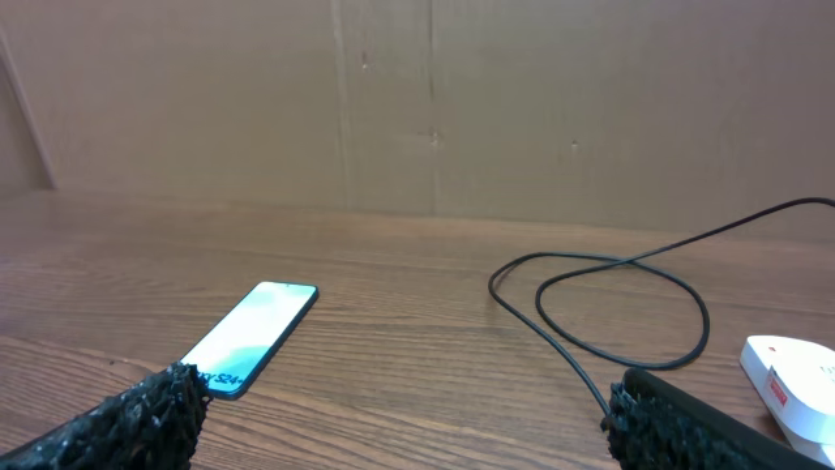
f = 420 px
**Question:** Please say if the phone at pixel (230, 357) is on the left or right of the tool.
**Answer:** left

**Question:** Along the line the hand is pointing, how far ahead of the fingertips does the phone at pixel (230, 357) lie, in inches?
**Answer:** 8.6

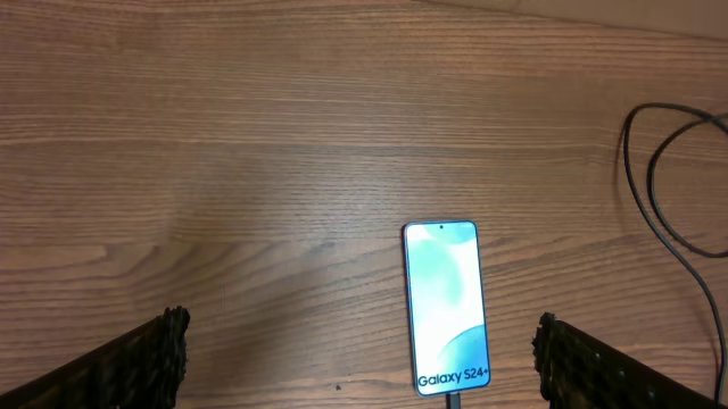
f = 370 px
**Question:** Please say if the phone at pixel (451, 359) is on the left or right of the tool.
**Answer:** right

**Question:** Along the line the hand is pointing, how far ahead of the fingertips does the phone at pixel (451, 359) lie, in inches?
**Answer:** 6.8

